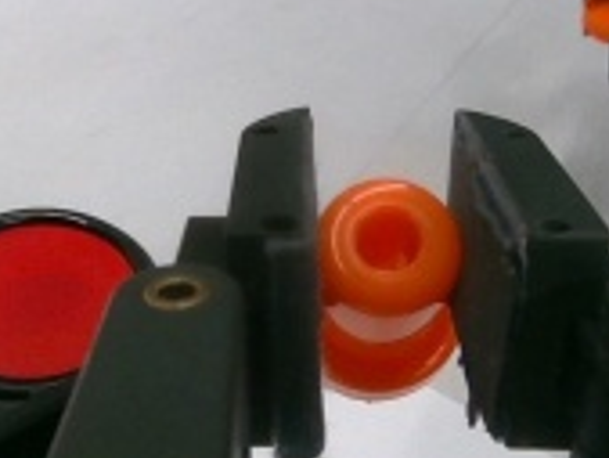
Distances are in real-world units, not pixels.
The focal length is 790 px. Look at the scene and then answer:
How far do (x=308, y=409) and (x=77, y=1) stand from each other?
0.304m

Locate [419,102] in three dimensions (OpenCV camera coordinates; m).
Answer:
(0.051, -0.055, 0.341)

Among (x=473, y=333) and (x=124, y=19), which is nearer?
(x=473, y=333)

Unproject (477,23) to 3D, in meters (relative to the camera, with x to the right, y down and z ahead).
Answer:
(0.089, -0.105, 0.400)

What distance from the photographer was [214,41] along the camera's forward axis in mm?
346

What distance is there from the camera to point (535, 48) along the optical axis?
393 millimetres

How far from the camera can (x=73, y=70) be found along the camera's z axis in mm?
313

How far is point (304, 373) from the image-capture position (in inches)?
3.31

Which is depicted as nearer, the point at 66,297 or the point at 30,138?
the point at 66,297

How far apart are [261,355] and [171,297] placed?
1.2 centimetres

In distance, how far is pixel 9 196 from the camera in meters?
0.261

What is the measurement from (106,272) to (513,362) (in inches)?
6.60

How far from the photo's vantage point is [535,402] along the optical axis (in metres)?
0.086

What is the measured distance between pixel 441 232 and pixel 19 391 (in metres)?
0.138

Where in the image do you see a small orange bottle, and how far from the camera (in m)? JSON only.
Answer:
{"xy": [387, 293], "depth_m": 0.100}

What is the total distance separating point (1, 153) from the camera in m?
0.274

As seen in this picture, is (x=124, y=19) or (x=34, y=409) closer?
(x=34, y=409)

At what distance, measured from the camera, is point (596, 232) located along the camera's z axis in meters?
0.081

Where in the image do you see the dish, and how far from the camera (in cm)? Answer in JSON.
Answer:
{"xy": [19, 301], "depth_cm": 21.9}
